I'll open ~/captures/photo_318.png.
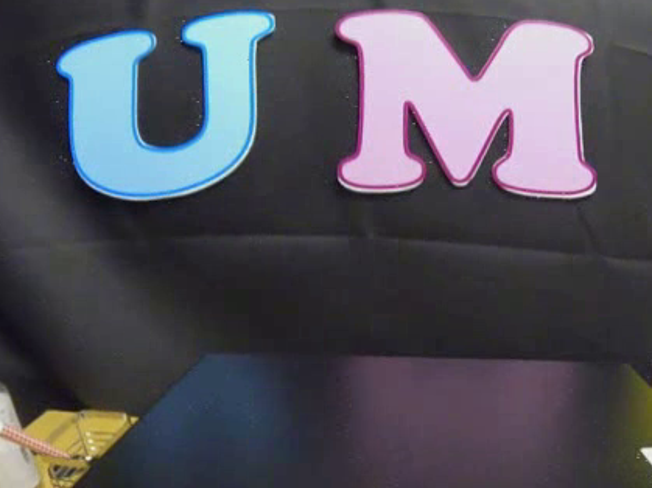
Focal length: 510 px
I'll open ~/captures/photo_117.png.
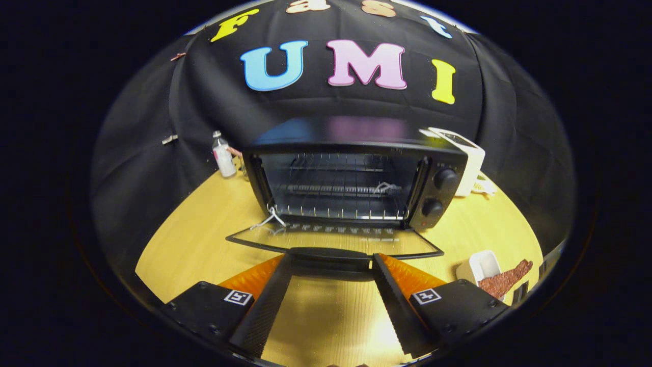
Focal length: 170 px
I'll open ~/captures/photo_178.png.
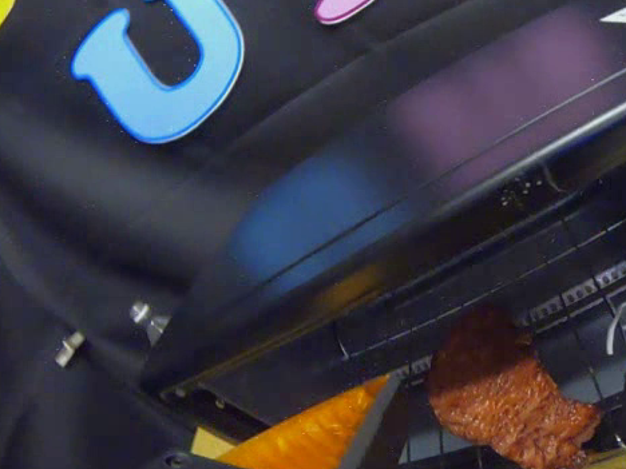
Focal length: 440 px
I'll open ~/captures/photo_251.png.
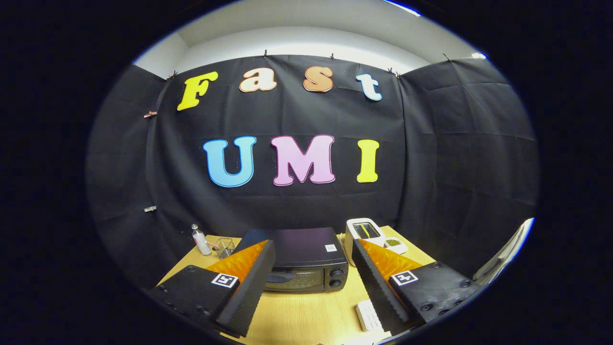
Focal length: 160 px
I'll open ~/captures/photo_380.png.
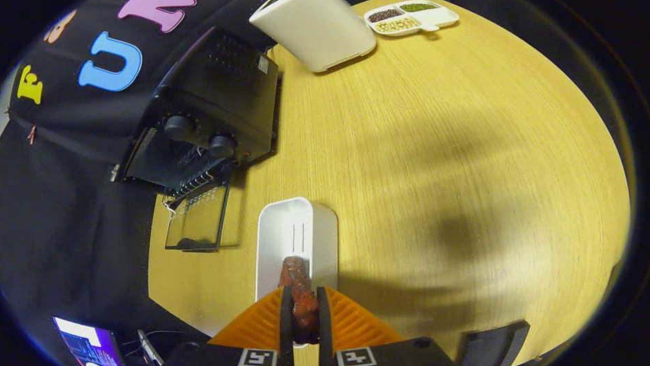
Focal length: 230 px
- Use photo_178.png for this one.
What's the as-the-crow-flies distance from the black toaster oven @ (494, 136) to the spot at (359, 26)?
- The distance separating the black toaster oven @ (494, 136) and the spot at (359, 26) is roughly 57.2 centimetres.
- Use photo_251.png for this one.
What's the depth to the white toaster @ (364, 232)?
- The depth of the white toaster @ (364, 232) is 53.6 centimetres.
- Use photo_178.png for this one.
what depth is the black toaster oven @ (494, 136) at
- Relative to the camera, the black toaster oven @ (494, 136) sits at a depth of 11.1 centimetres.
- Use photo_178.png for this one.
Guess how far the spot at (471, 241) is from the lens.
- Along the camera's viewing axis, the spot at (471, 241) is 10.0 centimetres out.
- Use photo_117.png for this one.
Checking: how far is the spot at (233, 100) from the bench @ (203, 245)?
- Measured point to point, the spot at (233, 100) and the bench @ (203, 245) are 72.3 centimetres apart.
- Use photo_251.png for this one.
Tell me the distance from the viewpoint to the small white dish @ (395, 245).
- The photo places the small white dish @ (395, 245) at a depth of 56.8 centimetres.
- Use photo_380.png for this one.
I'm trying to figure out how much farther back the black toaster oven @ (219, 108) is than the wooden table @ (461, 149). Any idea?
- From the viewpoint, the black toaster oven @ (219, 108) is farther than the wooden table @ (461, 149) by approximately 6.6 centimetres.
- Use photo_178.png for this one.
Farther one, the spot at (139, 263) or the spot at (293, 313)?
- Of the spot at (139, 263) and the spot at (293, 313), the camera is farther from the spot at (139, 263).
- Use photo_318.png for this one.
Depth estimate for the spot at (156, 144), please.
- The distance between the lens and the spot at (156, 144) is 68.6 centimetres.
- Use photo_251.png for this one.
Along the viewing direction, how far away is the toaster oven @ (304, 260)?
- The distance between the camera and the toaster oven @ (304, 260) comes out to 34.8 centimetres.
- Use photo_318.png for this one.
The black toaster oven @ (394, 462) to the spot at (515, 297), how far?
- The distance of the black toaster oven @ (394, 462) from the spot at (515, 297) is about 52.5 centimetres.
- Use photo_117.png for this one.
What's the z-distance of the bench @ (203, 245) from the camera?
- Along the camera's viewing axis, the bench @ (203, 245) is 28.3 centimetres out.
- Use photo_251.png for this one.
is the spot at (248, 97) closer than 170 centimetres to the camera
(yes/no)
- yes
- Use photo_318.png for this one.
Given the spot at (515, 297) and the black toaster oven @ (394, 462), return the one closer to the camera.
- Of the spot at (515, 297) and the black toaster oven @ (394, 462), nearest the camera position is the black toaster oven @ (394, 462).
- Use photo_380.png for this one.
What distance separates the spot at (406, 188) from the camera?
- The photo places the spot at (406, 188) at a depth of 20.4 centimetres.
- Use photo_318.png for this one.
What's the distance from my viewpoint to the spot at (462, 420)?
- The spot at (462, 420) appears at a camera distance of 23.2 centimetres.
